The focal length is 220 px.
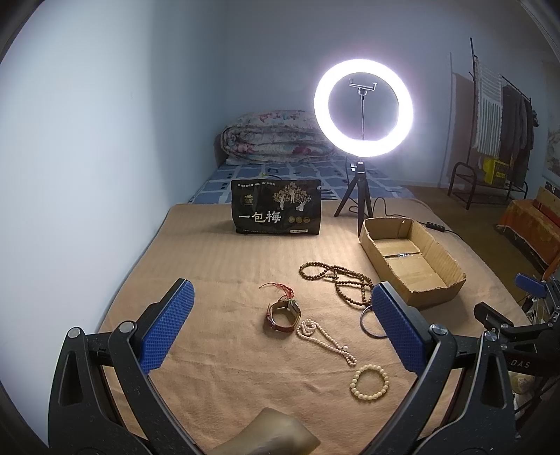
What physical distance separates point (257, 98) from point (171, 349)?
1.699 m

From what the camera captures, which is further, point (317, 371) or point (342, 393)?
point (317, 371)

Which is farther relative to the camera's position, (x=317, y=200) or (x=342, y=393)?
(x=317, y=200)

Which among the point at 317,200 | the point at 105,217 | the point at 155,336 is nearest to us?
the point at 155,336

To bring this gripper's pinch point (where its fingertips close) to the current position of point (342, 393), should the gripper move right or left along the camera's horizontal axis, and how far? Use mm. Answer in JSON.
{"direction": "right", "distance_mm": 86}

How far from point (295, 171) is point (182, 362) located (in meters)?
1.037

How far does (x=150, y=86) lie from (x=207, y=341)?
0.696 metres

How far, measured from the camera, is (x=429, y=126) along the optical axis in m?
1.607

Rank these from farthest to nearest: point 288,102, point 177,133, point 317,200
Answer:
point 288,102, point 177,133, point 317,200

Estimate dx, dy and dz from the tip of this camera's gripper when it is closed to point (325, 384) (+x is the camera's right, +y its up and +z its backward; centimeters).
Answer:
(6.4, -20.0, -10.8)

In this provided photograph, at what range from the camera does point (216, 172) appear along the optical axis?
1.197m

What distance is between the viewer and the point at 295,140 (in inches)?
48.99

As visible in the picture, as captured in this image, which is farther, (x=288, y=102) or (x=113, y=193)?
(x=288, y=102)

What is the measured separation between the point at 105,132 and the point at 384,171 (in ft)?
6.859

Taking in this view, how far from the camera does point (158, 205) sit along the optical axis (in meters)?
0.615

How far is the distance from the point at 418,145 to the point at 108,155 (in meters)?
2.298

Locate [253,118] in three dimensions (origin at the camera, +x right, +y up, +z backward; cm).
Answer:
(-16.5, 61.0, -118.0)

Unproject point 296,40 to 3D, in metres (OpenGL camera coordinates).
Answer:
(0.123, 1.417, -1.253)

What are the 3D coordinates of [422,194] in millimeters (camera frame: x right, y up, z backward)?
(1359, 251, -1732)

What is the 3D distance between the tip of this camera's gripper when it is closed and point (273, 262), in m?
0.361

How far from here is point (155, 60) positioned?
458 mm

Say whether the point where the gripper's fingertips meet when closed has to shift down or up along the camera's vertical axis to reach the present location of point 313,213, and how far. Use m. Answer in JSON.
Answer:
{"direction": "up", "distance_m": 0.054}

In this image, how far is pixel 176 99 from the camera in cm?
67.0

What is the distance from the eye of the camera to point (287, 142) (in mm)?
1253

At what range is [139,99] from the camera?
43.9 cm

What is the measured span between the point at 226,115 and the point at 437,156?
2.085 meters

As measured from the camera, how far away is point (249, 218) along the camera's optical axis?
57.5 cm
